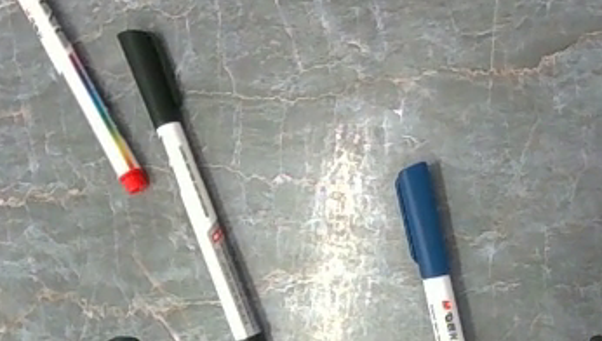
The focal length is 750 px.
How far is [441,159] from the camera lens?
278 mm

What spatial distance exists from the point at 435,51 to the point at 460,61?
0.033 ft

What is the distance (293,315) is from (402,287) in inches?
1.91

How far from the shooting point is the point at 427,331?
0.922 feet

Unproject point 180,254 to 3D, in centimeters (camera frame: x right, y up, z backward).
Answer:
(-5.1, -3.7, -32.4)

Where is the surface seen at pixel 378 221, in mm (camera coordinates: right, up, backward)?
(30, -20, -288)

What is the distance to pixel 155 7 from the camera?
0.33 meters

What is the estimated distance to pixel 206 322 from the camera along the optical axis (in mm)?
320

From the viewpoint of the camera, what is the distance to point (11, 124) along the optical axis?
1.177ft

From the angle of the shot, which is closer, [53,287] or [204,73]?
[204,73]

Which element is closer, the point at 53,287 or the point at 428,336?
the point at 428,336

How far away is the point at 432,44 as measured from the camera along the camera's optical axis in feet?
0.92

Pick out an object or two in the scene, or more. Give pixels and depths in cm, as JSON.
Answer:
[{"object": "blue marker", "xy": [448, 340], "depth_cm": 26.8}]

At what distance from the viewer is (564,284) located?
0.852ft

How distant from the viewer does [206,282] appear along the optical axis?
32.0 centimetres

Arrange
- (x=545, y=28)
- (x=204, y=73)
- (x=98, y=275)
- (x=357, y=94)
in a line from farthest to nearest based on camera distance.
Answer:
(x=98, y=275)
(x=204, y=73)
(x=357, y=94)
(x=545, y=28)

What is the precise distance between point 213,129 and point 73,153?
71mm

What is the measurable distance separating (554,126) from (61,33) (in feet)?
0.69
